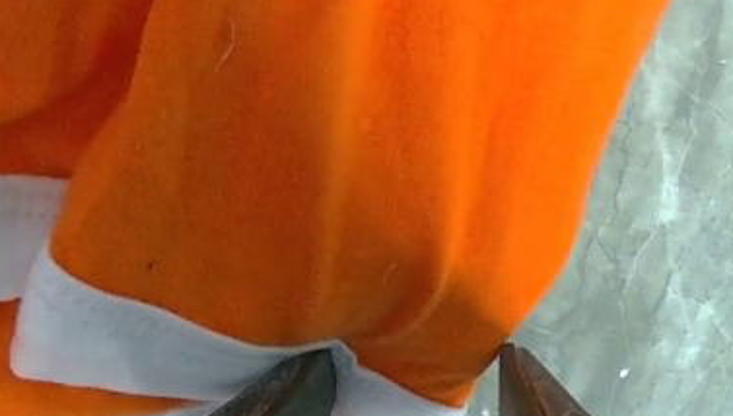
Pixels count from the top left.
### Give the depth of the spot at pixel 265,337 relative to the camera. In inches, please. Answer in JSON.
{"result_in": 5.2}

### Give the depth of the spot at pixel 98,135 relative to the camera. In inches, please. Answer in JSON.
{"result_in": 4.7}

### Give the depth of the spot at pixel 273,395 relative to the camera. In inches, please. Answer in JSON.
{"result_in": 4.4}

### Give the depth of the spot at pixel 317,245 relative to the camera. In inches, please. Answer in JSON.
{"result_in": 5.0}

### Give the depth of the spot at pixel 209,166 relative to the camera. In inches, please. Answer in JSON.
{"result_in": 4.7}

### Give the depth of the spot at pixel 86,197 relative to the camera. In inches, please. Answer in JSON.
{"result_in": 4.7}

